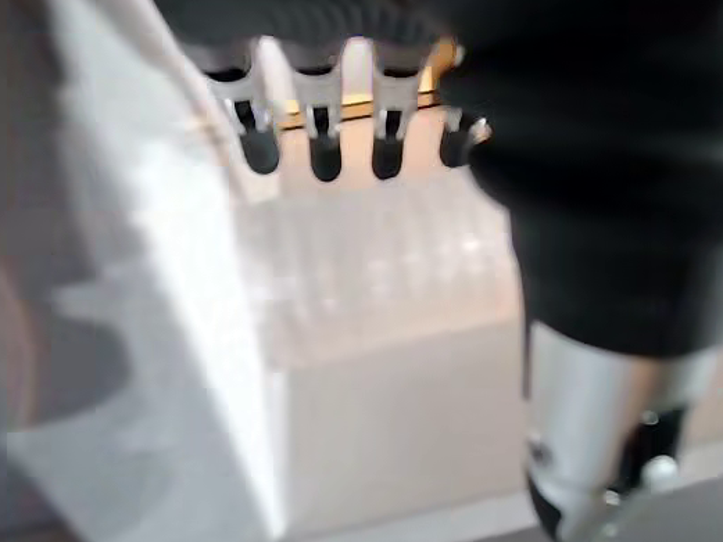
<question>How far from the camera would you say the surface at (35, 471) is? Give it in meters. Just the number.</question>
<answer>0.109</answer>
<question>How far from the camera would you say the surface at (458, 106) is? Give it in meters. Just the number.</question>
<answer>0.070</answer>
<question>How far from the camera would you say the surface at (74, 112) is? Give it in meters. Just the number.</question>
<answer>0.089</answer>
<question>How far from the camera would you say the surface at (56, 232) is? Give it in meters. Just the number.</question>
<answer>0.092</answer>
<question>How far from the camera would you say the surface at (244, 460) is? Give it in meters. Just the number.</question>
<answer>0.118</answer>
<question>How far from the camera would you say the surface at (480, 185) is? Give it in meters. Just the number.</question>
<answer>0.074</answer>
